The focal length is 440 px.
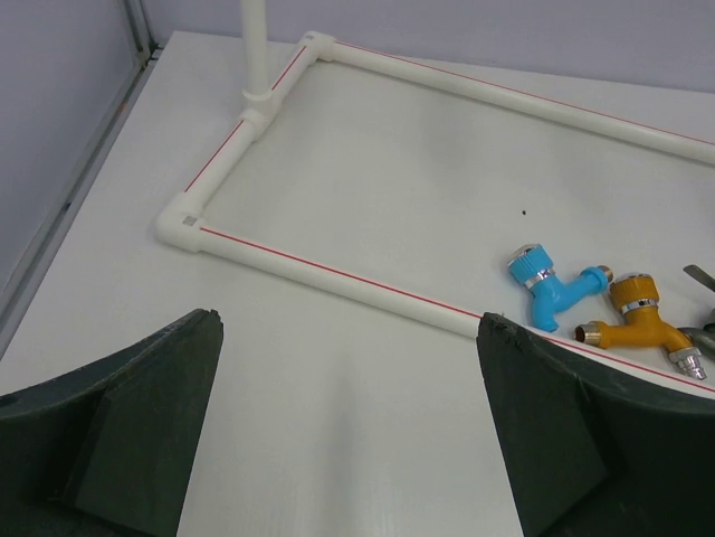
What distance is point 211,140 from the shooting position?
1.696ft

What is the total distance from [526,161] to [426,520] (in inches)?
16.95

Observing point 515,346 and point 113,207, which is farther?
point 113,207

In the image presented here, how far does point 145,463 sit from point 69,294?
352mm

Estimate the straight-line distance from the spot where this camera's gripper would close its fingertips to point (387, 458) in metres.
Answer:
0.220

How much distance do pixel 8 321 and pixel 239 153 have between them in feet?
0.891

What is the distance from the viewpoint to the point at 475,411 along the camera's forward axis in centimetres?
35.8

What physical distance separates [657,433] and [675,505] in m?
0.010

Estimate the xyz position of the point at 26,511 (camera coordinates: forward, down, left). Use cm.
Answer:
(6.4, 3.6, 4.9)

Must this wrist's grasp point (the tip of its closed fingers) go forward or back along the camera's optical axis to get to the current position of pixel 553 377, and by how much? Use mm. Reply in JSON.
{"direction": "back", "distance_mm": 55}

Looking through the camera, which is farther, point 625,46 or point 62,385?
point 625,46

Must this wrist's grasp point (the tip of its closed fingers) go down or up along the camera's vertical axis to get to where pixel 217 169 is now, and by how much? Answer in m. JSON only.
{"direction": "up", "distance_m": 0.128}

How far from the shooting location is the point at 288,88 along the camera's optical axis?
1.878ft

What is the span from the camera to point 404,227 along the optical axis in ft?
1.532

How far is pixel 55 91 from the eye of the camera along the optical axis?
1.574 feet

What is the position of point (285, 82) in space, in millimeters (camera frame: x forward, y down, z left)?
(572, -247, 96)

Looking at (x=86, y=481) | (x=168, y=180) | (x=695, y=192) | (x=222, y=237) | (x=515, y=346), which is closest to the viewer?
(x=86, y=481)

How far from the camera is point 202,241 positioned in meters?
0.415

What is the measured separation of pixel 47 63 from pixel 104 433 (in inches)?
21.26

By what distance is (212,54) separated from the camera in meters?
0.624

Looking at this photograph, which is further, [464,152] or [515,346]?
[464,152]

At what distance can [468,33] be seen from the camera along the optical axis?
65.8cm

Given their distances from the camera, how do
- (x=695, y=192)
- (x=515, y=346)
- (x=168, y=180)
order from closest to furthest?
(x=515, y=346) → (x=168, y=180) → (x=695, y=192)

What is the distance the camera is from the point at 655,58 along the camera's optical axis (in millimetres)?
684

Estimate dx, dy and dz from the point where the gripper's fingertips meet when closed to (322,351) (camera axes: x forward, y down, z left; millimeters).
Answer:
(225, 51, 28)

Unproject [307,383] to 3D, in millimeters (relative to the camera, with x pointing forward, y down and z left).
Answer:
(357, 91, 41)

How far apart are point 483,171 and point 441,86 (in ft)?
0.573
